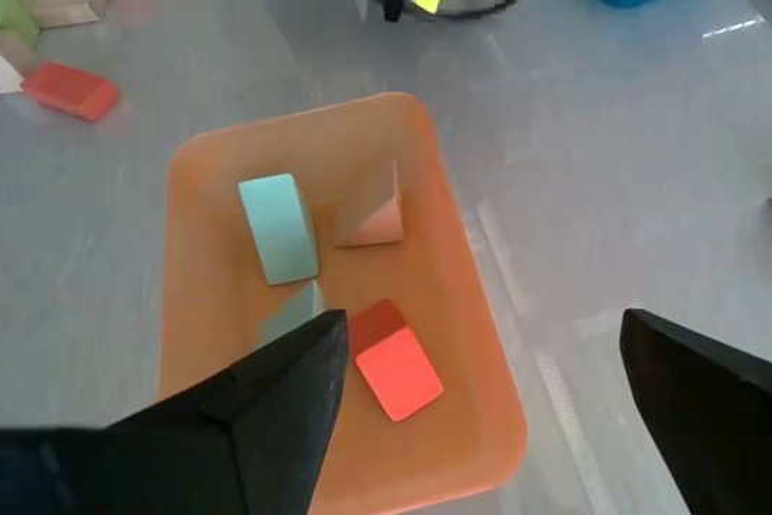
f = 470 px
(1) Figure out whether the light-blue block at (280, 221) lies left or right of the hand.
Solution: Left.
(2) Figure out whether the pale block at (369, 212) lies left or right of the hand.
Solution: Left.
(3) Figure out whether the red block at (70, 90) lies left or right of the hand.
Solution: Left.
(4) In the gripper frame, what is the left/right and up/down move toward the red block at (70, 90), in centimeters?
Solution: Move 27.0 cm to the left and 5.2 cm up.
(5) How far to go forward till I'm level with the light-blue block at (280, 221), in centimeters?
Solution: Approx. 14.2 cm.
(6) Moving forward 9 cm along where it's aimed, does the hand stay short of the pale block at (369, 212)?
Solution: yes
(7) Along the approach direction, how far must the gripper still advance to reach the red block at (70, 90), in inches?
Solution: Close to 9.8 in.
